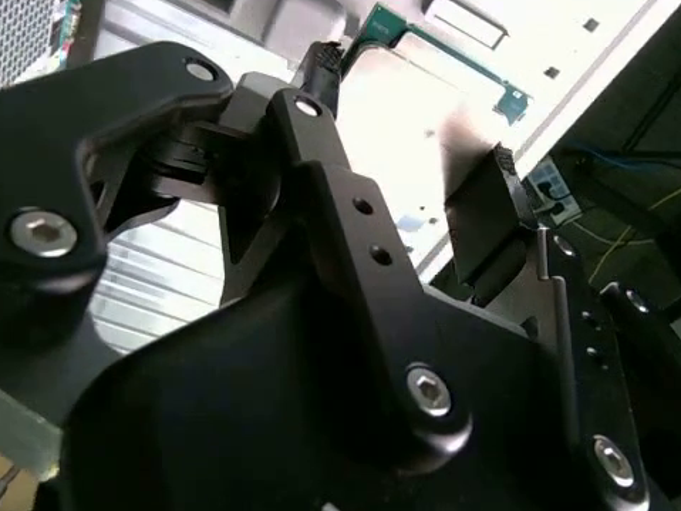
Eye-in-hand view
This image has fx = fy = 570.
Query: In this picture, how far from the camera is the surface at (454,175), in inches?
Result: That's 6.0 in.
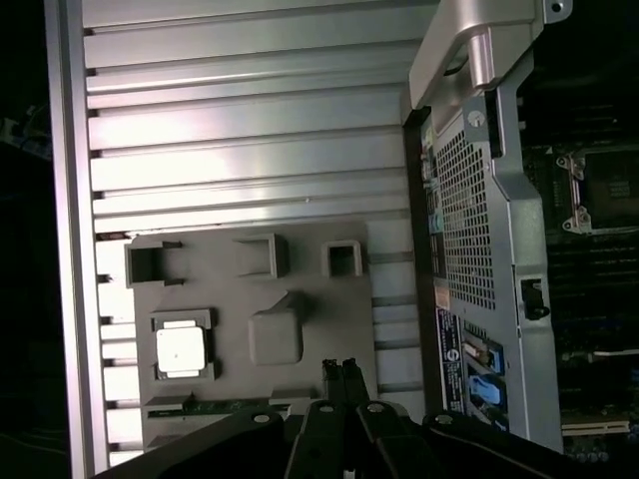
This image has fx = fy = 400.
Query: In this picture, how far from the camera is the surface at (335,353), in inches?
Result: That's 14.0 in.
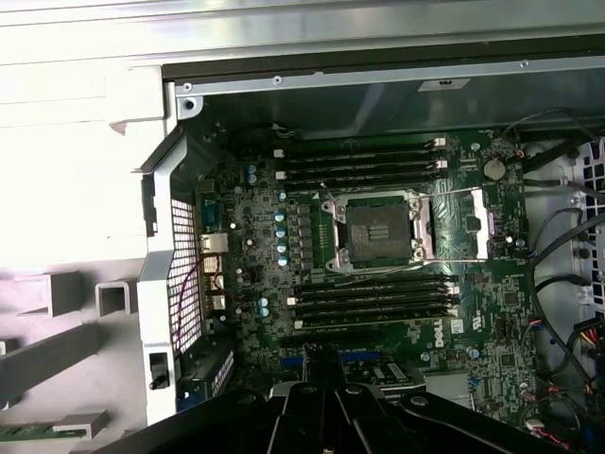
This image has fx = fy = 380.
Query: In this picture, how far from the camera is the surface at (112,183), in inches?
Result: That's 14.7 in.
